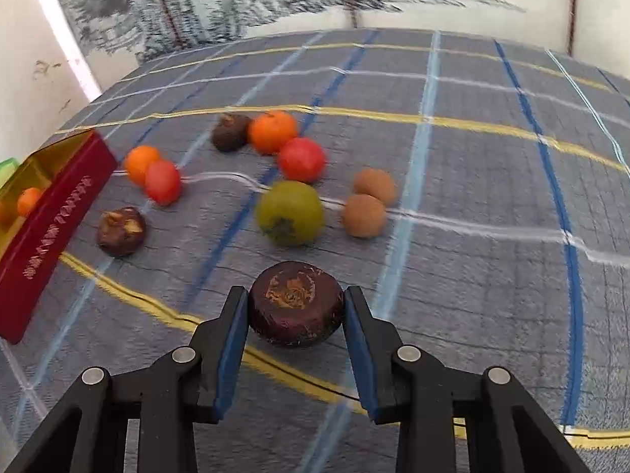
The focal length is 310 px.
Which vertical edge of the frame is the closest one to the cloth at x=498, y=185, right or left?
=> right
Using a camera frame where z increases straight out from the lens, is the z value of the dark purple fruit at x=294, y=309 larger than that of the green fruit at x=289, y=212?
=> no
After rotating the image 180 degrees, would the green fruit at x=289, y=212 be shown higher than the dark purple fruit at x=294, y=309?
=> no
